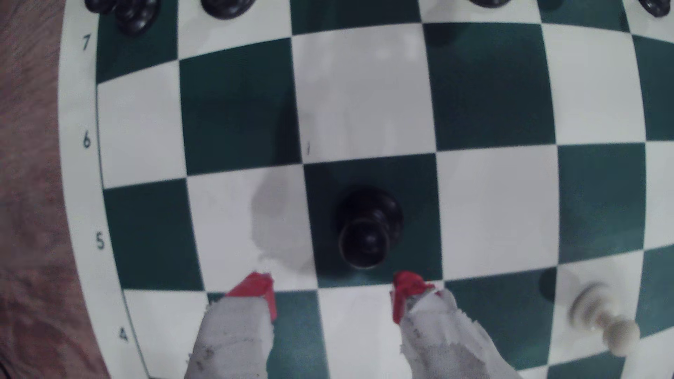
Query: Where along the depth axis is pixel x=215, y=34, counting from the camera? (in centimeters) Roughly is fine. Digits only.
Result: 12
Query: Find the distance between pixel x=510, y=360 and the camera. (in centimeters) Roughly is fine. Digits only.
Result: 13
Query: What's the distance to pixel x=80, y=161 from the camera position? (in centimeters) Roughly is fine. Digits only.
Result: 13
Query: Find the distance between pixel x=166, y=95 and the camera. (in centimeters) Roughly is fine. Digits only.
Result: 12
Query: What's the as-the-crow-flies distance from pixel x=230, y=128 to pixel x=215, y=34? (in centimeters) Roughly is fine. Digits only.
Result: 3
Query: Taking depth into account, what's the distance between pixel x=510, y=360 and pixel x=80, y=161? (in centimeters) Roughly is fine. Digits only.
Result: 17
